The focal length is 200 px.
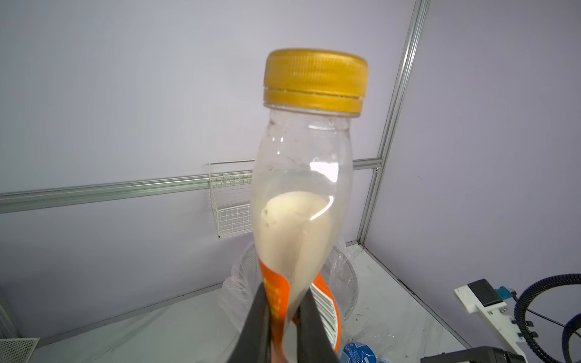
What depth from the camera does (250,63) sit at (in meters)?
0.533

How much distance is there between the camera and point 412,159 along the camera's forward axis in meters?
0.768

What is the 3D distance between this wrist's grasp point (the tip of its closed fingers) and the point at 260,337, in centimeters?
3.2

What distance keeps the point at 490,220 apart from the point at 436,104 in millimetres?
366

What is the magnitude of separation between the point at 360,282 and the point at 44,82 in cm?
101.9

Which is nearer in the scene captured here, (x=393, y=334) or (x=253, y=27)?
(x=253, y=27)

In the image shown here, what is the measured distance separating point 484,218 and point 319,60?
800 mm

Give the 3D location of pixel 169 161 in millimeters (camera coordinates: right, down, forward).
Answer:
(-304, -42, 534)

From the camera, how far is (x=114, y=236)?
547mm

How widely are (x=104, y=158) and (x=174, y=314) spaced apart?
472mm

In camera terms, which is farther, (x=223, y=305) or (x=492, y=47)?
(x=492, y=47)

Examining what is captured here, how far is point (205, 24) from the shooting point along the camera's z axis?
0.465 m

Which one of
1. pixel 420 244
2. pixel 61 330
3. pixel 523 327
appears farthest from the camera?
pixel 420 244

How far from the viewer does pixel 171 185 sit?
21.52 inches

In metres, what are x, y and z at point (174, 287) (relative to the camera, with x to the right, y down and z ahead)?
(-0.372, 0.340, 0.683)

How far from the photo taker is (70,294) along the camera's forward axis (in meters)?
0.552

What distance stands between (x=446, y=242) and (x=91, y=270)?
3.568 ft

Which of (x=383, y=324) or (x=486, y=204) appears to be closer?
(x=486, y=204)

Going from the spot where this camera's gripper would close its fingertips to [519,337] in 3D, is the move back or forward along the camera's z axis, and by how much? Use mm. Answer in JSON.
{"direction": "forward", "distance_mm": 154}

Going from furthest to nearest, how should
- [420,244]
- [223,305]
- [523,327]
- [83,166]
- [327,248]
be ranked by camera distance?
[420,244]
[83,166]
[223,305]
[523,327]
[327,248]

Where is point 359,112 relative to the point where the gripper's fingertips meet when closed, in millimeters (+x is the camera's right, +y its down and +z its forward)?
(26, -72, -25)

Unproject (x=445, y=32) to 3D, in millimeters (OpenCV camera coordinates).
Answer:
(503, -427, 635)

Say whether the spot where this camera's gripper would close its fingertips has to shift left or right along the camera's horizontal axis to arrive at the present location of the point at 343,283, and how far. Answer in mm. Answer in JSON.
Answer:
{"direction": "right", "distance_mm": 137}

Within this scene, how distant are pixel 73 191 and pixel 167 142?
21.8 centimetres

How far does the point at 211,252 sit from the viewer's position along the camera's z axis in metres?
0.694

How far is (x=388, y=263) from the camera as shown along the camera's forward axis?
0.918m

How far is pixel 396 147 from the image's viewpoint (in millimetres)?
822
